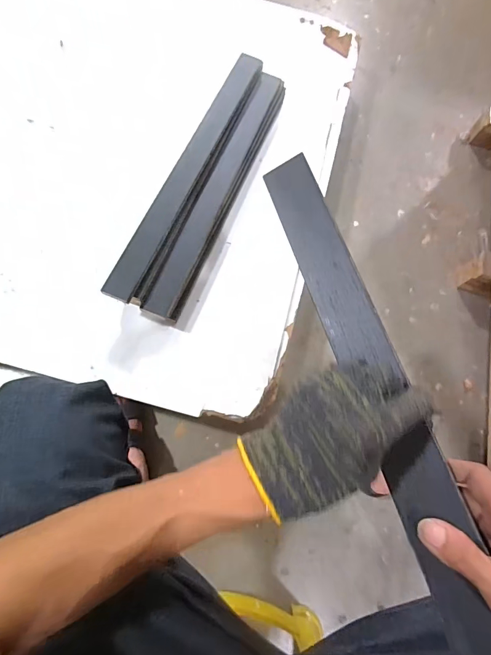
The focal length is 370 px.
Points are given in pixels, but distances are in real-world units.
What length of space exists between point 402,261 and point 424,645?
0.903 m

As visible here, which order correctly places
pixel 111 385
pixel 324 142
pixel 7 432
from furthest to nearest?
pixel 324 142
pixel 111 385
pixel 7 432

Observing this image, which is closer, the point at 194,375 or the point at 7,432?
the point at 7,432

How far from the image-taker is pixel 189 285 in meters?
0.757

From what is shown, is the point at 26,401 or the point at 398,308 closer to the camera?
the point at 26,401

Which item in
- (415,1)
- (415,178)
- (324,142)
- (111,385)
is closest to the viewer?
(111,385)

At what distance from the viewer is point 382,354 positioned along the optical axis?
1.074ft

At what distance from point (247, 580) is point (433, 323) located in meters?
0.738

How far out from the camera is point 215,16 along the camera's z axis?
1.106 metres

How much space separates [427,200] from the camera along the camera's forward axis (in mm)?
1109

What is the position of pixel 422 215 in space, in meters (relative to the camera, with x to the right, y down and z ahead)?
(0.506, -0.319, 1.062)

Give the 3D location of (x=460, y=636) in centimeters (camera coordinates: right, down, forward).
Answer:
(15.5, 22.4, 26.8)

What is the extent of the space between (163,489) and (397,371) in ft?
0.695

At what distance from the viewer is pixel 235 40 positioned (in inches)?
42.88

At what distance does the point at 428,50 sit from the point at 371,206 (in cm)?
85.7

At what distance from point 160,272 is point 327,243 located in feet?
1.388

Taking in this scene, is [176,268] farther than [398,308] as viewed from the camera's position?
No

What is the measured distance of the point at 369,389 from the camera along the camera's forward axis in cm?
26.2

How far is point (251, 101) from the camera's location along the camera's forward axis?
885mm

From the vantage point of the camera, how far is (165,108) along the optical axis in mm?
1002

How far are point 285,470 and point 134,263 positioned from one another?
0.529 m

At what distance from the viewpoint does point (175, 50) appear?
3.464 ft

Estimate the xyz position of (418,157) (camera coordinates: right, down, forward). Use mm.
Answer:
(550, -540, 1182)
